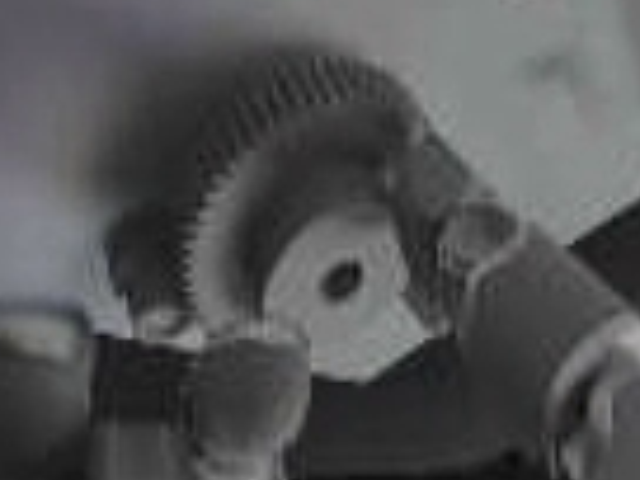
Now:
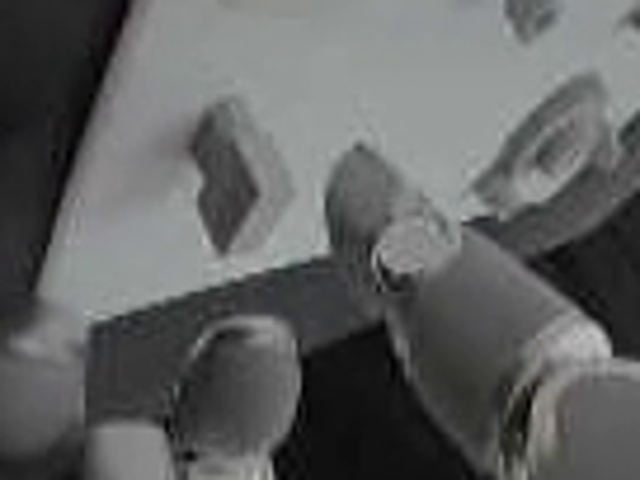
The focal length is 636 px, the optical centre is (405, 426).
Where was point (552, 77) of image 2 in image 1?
out of view
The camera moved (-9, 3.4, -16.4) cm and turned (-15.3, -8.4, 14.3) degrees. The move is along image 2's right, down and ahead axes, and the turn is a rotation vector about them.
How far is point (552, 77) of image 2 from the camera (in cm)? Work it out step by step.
Match in image 1: out of view, so can't triangulate
Depth ≈ 24.0 cm
